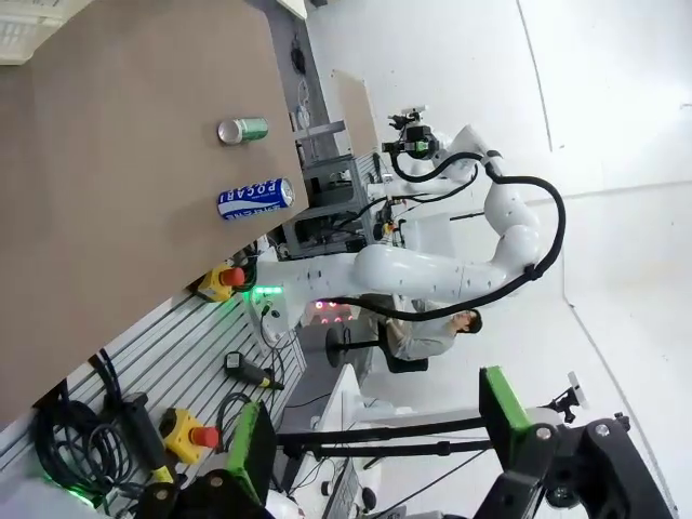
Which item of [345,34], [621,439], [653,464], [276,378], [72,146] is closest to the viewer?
[621,439]

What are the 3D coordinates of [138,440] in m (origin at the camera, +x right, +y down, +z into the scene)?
(-0.333, 0.279, 0.521)

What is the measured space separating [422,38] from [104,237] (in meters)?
4.420

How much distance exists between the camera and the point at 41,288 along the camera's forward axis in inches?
12.51

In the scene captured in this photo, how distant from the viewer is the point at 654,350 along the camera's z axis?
269.0cm

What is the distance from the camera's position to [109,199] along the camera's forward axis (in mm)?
427

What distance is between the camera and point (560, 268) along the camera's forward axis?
4.196 meters

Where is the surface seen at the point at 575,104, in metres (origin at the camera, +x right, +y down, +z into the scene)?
(2.499, -1.769, 3.521)

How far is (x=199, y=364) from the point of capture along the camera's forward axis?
0.758 metres

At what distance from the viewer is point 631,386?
7.976 feet

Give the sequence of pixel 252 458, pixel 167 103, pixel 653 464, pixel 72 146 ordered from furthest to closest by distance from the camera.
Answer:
pixel 653 464
pixel 167 103
pixel 72 146
pixel 252 458

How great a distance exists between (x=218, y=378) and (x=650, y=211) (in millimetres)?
4802

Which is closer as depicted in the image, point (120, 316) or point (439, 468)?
point (120, 316)

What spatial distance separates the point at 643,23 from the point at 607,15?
1.590 ft

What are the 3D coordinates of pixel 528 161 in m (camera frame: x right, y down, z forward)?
(2.022, -1.167, 3.959)

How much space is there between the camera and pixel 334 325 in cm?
365.8

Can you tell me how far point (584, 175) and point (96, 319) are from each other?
4614 millimetres

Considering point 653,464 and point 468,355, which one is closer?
point 653,464

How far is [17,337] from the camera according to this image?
11.00 inches

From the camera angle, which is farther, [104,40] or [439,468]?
[439,468]

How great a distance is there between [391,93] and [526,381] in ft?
11.069

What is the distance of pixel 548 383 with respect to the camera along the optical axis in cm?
293.3

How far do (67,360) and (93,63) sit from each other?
1.230 feet
